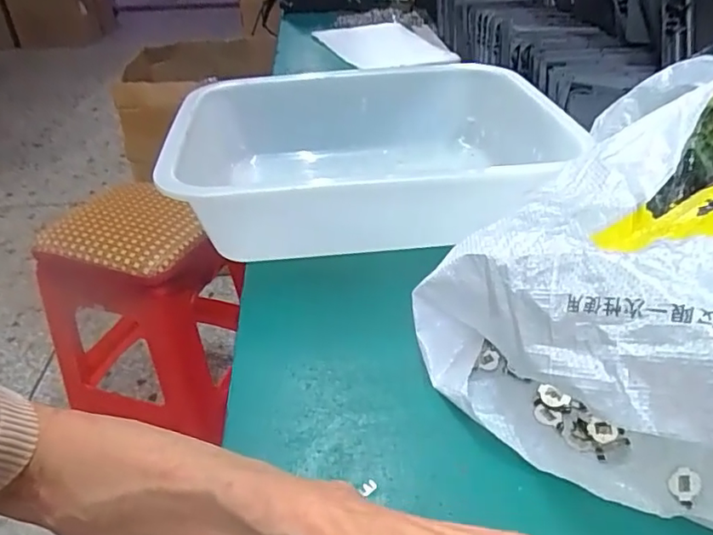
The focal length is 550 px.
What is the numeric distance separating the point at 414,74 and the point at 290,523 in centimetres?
55.1

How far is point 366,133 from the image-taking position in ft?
2.280

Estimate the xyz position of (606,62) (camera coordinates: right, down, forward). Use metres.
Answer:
(0.302, -0.248, 0.664)

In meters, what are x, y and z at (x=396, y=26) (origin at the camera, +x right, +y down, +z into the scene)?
(0.091, -0.553, 1.263)

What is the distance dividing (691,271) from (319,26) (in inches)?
48.75

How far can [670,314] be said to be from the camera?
0.223 m

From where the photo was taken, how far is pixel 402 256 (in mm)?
508

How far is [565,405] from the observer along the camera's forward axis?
35.1 centimetres

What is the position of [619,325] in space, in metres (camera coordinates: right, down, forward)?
(0.115, 0.025, 0.239)

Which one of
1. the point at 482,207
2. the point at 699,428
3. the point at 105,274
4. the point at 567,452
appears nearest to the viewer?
the point at 699,428

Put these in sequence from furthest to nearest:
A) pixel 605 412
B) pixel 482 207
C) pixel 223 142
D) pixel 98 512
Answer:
pixel 223 142
pixel 482 207
pixel 98 512
pixel 605 412

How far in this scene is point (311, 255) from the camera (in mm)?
499

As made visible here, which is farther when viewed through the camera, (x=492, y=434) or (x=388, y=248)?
(x=388, y=248)

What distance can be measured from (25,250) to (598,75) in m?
2.069

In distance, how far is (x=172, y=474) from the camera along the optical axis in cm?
27.5

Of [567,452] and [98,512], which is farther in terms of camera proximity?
[567,452]

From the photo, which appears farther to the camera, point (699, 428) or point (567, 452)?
point (567, 452)

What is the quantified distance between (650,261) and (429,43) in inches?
40.56

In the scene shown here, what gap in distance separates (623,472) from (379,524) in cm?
16.9

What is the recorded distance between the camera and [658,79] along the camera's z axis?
477 mm

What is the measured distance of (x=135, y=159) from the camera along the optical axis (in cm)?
151.3

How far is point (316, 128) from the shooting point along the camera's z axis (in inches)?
26.99

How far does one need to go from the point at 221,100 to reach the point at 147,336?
96.8cm
